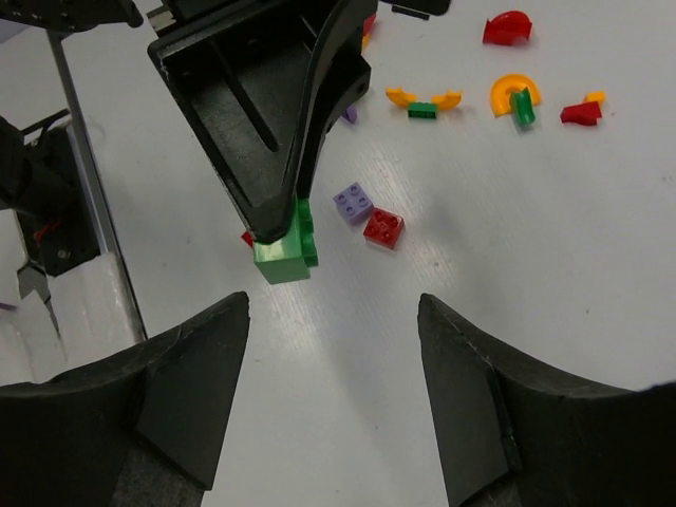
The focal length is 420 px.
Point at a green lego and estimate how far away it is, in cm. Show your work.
Location: (418, 110)
Endpoints: (408, 110), (437, 110)
Apparent span = 437 - 408 = 29 px
Actual span: about 3.2 cm
Depth = focal length * actual span / apparent span = 420 * 3.2 / 29 = 46.3 cm
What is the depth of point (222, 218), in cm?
47.9
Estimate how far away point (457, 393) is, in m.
0.096
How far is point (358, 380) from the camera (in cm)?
40.5
